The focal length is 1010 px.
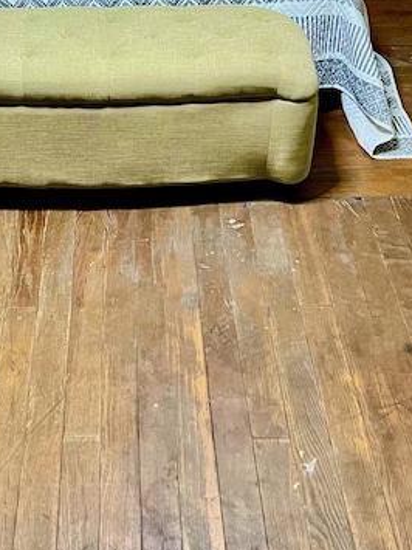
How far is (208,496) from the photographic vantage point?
210cm

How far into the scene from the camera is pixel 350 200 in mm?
2914

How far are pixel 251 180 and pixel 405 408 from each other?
0.83m

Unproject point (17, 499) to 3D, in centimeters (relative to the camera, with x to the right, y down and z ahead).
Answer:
(-38, 45, 206)

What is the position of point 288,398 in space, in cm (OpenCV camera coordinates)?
(18, 27, 232)

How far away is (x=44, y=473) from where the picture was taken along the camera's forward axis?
211 cm

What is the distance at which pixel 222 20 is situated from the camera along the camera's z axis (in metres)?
2.77

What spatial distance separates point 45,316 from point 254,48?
2.94ft

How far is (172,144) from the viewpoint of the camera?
2706 millimetres

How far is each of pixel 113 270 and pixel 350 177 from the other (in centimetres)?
81

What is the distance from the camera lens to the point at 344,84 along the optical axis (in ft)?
10.2

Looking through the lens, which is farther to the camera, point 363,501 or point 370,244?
point 370,244

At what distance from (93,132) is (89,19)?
35 cm

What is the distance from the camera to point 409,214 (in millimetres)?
2871

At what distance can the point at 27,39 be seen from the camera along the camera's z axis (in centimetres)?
264

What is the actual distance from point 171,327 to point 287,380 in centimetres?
31

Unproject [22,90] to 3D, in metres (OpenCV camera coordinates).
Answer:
(-0.48, -0.48, 2.57)

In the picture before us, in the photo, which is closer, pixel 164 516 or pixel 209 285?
pixel 164 516

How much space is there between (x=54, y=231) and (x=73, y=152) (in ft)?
0.74

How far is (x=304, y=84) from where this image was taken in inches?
104

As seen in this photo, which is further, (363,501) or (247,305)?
(247,305)
